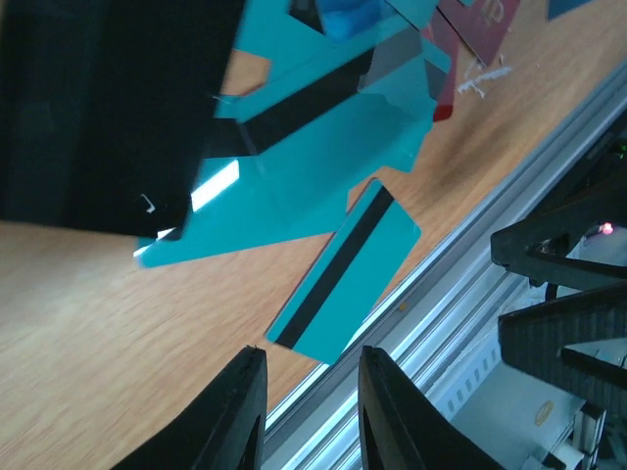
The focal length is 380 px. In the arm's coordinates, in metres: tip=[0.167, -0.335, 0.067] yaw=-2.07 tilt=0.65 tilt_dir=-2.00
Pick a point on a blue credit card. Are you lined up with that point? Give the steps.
Blue credit card: at (351, 273)
Spot straight below the gripper: (215, 273)
Gap right in the image ≈ 0.065 m
Gap up in the image ≈ -0.021 m
Image right, in the arm's axes = (cos(yaw), sin(yaw)) = (cos(-2.07), sin(-2.07)) = (-0.479, -0.878)
Image up, in the arm's axes = (-sin(yaw), cos(yaw)) = (0.878, -0.479)
Move = gap right × image right + gap up × image up = 0.065 × (-0.479, -0.878) + (-0.021) × (0.878, -0.479) = (-0.050, -0.047) m
Target = tip + move = (0.167, -0.335) + (-0.050, -0.047) = (0.117, -0.382) m
Length of the move = √((-0.050)² + (-0.047)²) = 0.069 m
Lined up (within 0.02 m)? 0.069 ≥ 0.02, so no
